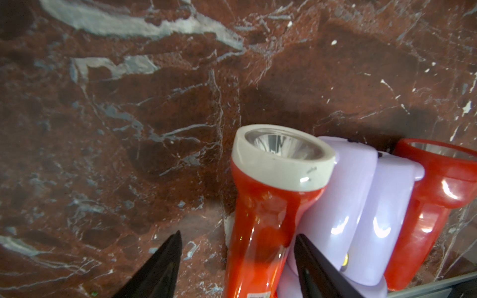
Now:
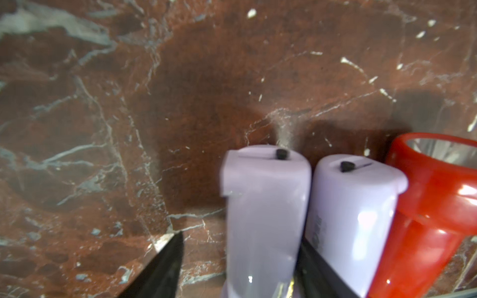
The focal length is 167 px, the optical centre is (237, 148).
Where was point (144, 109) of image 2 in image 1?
[250, 100]
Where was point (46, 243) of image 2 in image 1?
[136, 213]
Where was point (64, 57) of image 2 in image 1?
[208, 54]
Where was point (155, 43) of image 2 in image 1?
[271, 53]
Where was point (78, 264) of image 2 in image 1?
[155, 236]
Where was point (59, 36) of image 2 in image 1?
[210, 39]
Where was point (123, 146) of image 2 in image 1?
[227, 128]
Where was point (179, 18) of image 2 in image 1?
[290, 38]
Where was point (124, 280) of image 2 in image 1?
[189, 256]
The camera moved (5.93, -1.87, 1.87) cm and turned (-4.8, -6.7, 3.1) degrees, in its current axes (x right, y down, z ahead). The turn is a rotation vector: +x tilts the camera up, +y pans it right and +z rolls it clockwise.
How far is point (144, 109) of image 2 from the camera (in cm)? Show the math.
Match in image 1: (250, 100)
Lens distortion: small
Without the rotation = (250, 100) rotated by (4.8, 6.7, -3.1) degrees = (267, 82)
Shift in x = 267 - 144 = 123 px
Pixels from centre = 267 - 237 = 30 px
Depth = (focal length × move right - pixels from centre × move ahead) / shift = (167 × 5.93 - 30 × 1.87) / 123 = (990.31 - 56.1) / 123 = 934.21 / 123 = 7.6 cm
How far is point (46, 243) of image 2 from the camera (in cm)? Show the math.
Match in image 1: (136, 213)
Lens distortion: small, but non-square pixels can throw off triangulation
Depth ≈ 9.3 cm
